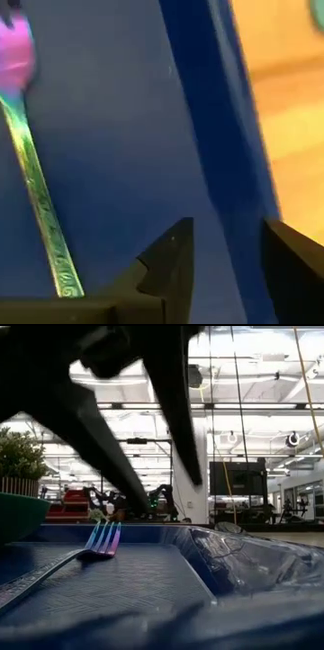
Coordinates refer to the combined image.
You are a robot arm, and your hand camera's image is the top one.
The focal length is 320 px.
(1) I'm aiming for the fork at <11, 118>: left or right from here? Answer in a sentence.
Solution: I'd say left.
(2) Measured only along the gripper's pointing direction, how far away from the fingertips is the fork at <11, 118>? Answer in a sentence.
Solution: The fork at <11, 118> is 2.7 centimeters ahead.
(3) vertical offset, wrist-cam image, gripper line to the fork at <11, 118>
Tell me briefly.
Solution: Just 3.6 centimeters up.
